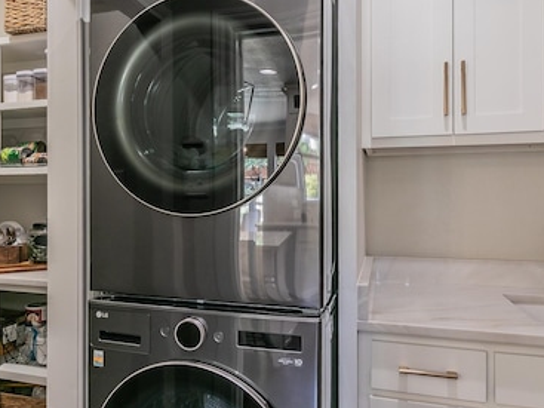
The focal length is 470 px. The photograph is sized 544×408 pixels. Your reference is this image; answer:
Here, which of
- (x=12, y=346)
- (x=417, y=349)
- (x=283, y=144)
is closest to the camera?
(x=283, y=144)

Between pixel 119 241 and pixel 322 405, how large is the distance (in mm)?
690

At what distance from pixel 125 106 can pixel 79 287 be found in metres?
0.56

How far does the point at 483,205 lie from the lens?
192 cm

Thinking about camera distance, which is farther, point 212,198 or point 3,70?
point 3,70

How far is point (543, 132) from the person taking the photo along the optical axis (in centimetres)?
162

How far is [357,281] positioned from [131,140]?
763 millimetres

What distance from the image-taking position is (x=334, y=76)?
4.33ft

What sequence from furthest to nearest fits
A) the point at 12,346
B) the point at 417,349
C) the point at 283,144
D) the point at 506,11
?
the point at 12,346
the point at 506,11
the point at 417,349
the point at 283,144

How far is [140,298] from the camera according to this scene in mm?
1308

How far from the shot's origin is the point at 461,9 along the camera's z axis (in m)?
1.66

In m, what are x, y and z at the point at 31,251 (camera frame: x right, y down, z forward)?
(-1.18, 0.23, 2.24)

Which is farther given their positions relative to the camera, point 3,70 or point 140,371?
point 3,70

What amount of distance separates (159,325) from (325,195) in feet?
1.83

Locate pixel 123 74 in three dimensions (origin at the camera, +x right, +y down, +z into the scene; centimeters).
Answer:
(-41, -35, 125)

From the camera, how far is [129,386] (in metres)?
1.25

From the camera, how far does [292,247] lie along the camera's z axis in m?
1.15

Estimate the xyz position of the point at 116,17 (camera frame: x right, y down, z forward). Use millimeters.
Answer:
(-433, -519, 1268)

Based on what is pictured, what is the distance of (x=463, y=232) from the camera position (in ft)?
6.37

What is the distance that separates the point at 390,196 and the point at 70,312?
1335 millimetres

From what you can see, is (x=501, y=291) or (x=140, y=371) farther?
(x=501, y=291)

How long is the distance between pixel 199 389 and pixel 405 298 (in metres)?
0.81

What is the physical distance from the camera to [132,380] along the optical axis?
1245mm
